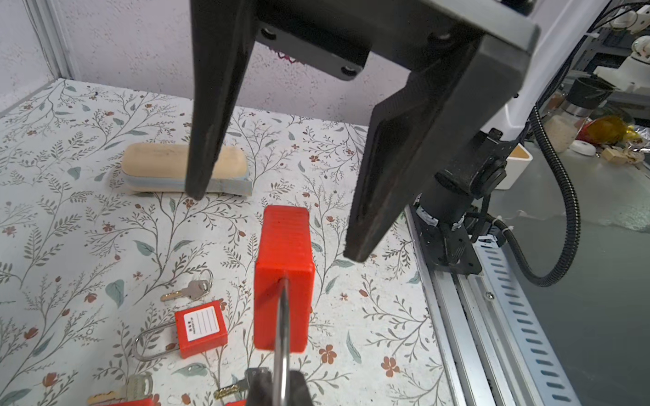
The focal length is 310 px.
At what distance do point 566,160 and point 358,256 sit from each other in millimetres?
774

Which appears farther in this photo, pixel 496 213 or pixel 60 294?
pixel 496 213

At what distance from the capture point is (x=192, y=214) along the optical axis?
40.4cm

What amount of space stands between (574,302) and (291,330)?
1.527 ft

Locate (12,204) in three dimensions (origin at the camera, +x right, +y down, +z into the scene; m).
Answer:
(-0.412, 0.002, 0.348)

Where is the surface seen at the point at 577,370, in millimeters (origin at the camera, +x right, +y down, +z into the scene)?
(262, 167, 368)

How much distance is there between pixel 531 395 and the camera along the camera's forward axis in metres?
0.333

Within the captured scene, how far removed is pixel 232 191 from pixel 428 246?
0.922 feet

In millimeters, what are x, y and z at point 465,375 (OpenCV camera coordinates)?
(139, 164, 333)

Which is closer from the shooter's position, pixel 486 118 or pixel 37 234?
pixel 486 118

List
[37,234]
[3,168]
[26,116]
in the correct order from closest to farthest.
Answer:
[37,234] < [3,168] < [26,116]

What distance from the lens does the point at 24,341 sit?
247 mm

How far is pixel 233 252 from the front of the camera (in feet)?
1.229

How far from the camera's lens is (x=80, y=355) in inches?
9.95

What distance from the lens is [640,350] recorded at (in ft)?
1.337

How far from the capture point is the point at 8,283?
0.913ft

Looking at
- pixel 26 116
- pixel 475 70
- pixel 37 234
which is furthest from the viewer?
pixel 26 116

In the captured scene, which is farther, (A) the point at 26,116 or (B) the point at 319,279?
(A) the point at 26,116

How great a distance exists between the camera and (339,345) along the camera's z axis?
322mm

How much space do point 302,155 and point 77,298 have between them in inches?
15.10

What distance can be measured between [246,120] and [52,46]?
0.461 metres

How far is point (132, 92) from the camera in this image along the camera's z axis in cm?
60.4

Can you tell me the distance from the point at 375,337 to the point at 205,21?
1.068ft
